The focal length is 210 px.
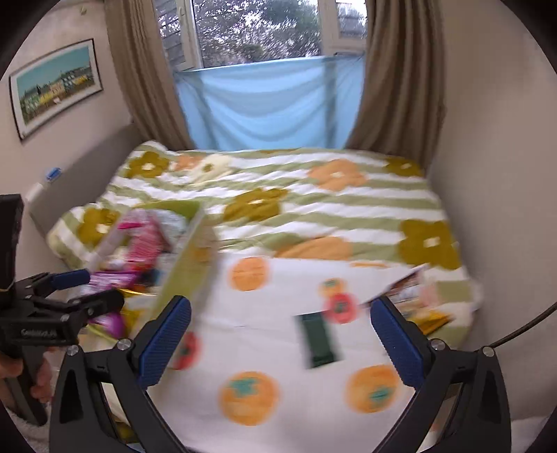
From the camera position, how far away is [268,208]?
33.58 inches

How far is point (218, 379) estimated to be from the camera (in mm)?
278

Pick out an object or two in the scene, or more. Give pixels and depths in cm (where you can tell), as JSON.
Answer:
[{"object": "soft bed", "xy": [313, 208], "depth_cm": 83.0}, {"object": "window", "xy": [257, 31]}, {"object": "slick dark green packet", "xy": [319, 340], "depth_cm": 31.5}]

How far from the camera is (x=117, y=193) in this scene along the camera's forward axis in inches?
38.20

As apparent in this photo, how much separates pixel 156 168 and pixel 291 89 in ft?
3.31

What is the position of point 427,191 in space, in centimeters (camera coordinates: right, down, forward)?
(70.2, -21.7, 82.1)

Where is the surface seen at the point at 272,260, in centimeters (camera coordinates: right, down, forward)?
(-1.5, 4.8, 44.9)

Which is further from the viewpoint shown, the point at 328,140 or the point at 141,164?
the point at 328,140

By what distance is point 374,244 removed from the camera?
674 mm

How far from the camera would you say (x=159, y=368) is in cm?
6.9

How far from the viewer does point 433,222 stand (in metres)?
0.68

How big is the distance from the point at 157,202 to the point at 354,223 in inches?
25.32

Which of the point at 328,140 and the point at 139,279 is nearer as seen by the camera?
the point at 139,279

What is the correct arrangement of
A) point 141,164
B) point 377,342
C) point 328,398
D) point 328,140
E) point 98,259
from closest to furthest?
point 328,398 < point 377,342 < point 98,259 < point 141,164 < point 328,140

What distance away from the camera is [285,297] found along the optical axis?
1.252 feet

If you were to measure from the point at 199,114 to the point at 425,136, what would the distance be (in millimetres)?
1588

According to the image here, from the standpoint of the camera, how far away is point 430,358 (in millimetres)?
58

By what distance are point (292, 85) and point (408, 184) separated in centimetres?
95.1
